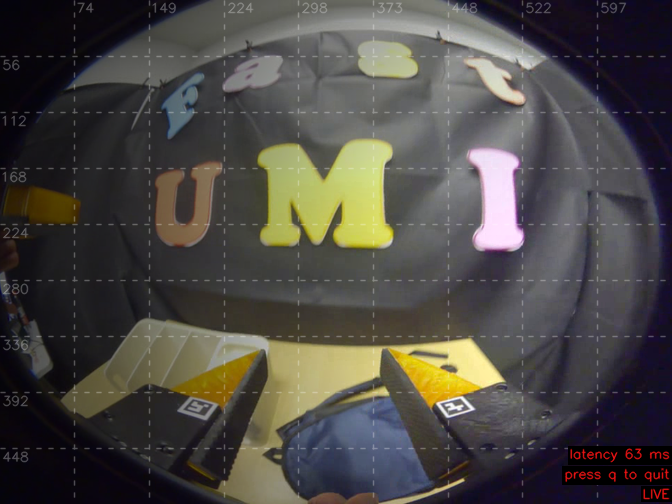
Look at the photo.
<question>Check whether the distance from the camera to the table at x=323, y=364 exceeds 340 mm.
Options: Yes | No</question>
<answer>Yes</answer>
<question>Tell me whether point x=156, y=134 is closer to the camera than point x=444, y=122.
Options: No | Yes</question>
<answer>No</answer>
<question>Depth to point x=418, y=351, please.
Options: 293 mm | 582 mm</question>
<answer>582 mm</answer>
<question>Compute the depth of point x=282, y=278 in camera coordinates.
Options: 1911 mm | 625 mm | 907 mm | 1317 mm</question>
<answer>625 mm</answer>
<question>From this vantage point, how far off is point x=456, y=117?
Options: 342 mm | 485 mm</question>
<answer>485 mm</answer>
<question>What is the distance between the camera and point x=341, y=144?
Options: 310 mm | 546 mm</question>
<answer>546 mm</answer>
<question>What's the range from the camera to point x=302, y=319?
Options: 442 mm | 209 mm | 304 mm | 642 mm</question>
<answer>642 mm</answer>
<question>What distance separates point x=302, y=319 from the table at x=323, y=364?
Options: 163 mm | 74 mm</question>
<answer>163 mm</answer>
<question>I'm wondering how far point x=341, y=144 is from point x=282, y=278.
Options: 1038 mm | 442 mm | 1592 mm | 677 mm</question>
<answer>442 mm</answer>
